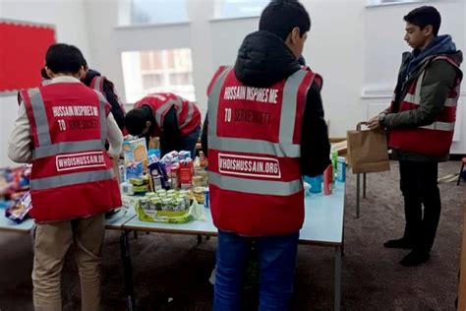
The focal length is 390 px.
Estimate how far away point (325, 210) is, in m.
1.696
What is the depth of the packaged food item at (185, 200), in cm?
179.3
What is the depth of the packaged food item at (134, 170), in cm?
224.0
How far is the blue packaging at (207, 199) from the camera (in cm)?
190.0
